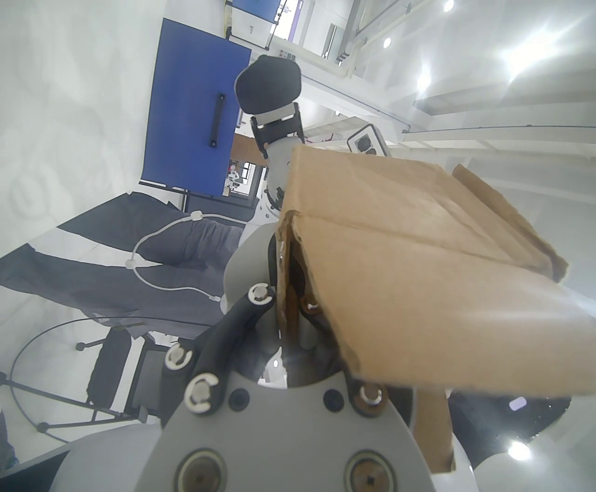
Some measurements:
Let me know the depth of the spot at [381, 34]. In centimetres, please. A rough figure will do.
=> It's about 476 cm away.
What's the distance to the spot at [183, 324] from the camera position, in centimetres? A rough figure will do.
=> 70 cm from the camera.
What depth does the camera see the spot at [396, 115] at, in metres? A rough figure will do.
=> It's about 5.86 m away.
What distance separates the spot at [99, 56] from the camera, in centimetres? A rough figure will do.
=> It's about 26 cm away.
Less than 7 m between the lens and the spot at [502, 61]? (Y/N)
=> Y.
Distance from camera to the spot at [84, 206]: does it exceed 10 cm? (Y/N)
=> Y.
